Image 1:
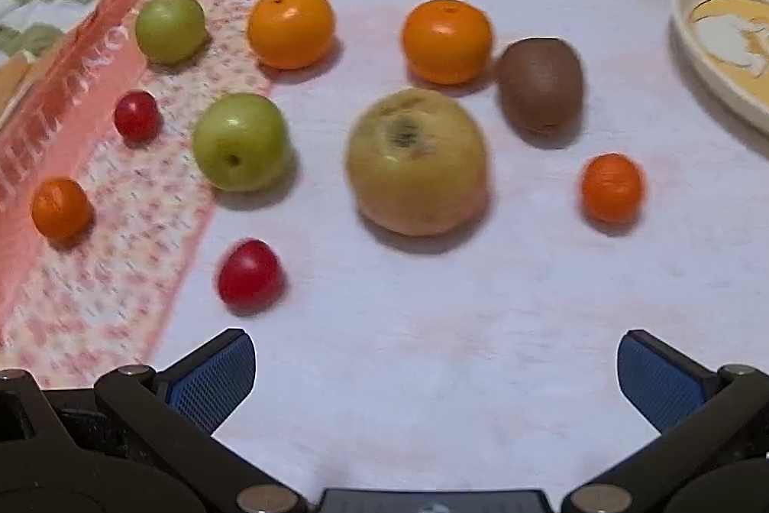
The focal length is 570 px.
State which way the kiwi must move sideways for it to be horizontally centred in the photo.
Left
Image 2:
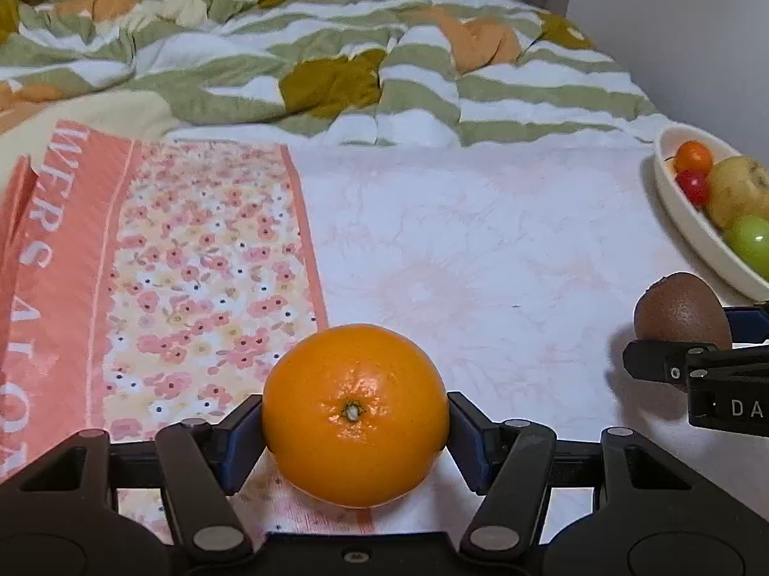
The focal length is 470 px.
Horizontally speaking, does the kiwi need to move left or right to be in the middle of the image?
Left
